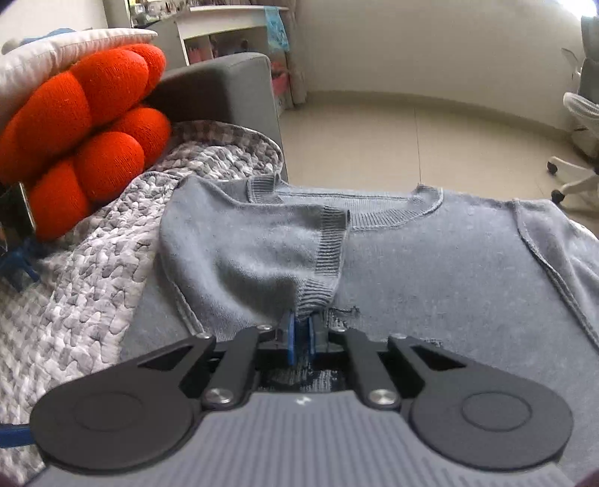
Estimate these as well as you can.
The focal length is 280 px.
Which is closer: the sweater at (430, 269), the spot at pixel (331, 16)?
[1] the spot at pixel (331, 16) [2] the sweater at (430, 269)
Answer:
[2] the sweater at (430, 269)
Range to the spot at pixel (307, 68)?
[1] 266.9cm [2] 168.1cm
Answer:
[2] 168.1cm
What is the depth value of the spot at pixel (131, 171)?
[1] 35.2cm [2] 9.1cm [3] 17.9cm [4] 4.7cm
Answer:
[1] 35.2cm
